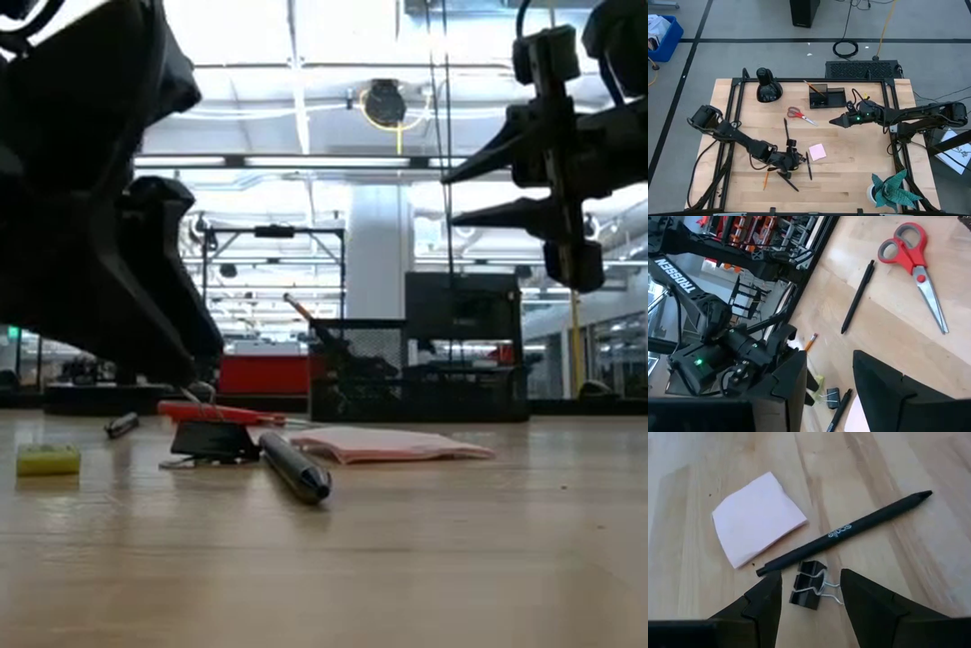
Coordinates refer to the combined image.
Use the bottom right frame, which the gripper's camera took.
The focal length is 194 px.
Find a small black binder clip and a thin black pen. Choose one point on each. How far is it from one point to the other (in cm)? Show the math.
Small black binder clip: at (806, 590), depth ≈ 13.4 cm
Thin black pen: at (847, 530), depth ≈ 14.5 cm
Gap in the image plane ≈ 5.3 cm
Depth gap = 14.5 - 13.4 = 1.1 cm
Distance = √(gap in the image plane² + depth gap²) = √(5.3² + 1.1²) = 5.4 cm
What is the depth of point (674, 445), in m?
0.281
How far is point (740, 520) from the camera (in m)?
0.184
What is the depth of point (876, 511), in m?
0.145
